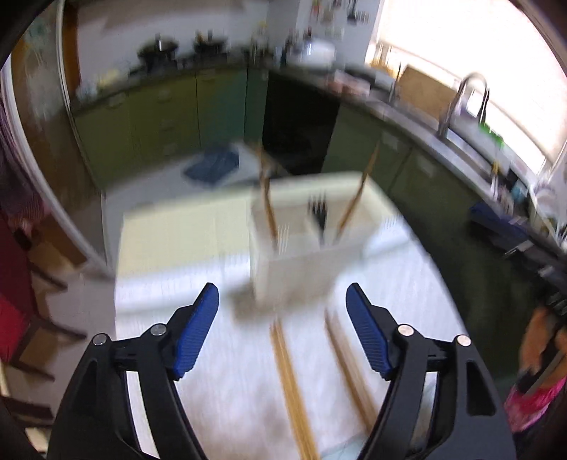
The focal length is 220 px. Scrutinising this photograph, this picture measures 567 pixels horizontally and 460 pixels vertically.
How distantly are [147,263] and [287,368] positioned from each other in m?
0.28

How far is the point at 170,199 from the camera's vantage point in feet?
4.48

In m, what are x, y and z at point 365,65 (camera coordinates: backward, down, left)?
(-1.095, -1.155, -0.577)

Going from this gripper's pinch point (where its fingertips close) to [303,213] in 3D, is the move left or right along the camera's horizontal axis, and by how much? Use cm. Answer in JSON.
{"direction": "right", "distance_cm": 2.5}

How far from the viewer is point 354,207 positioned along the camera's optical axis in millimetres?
259

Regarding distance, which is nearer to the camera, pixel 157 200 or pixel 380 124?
pixel 380 124

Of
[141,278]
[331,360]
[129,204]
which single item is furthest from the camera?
[129,204]

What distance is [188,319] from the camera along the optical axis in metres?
0.08

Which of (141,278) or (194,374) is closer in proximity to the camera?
(194,374)

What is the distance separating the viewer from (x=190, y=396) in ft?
0.70

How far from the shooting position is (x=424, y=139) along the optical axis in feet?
2.18

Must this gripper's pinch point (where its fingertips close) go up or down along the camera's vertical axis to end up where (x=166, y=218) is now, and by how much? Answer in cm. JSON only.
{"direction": "up", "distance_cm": 6.2}

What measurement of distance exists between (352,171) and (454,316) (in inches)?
33.26

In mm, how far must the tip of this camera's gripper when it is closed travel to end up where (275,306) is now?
199

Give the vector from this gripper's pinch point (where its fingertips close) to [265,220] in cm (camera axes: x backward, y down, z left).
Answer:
(-10.2, -4.8, 1.7)

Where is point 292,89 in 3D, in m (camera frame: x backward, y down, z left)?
(-1.055, -0.815, -0.062)

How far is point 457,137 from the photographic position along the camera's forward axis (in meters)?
0.85

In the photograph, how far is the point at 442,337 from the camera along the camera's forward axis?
0.29m

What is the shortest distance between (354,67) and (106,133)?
5.740 ft

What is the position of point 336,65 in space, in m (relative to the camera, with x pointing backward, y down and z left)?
(-1.266, -1.271, -0.415)

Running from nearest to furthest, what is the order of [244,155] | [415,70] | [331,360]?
1. [331,360]
2. [415,70]
3. [244,155]

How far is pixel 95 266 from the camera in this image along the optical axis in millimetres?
963

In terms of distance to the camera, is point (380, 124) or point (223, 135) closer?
point (380, 124)

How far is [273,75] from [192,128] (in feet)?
2.30

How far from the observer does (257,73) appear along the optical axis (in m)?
1.20

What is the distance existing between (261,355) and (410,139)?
85.3 centimetres

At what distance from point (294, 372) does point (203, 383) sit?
0.414 feet
